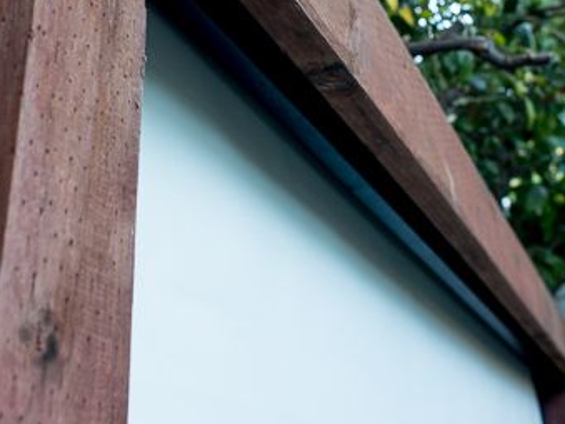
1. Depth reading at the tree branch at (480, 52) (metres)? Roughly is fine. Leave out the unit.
3.2
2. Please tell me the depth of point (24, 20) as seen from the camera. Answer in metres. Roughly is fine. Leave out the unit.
1.3
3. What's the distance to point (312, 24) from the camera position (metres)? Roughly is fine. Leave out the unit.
1.8
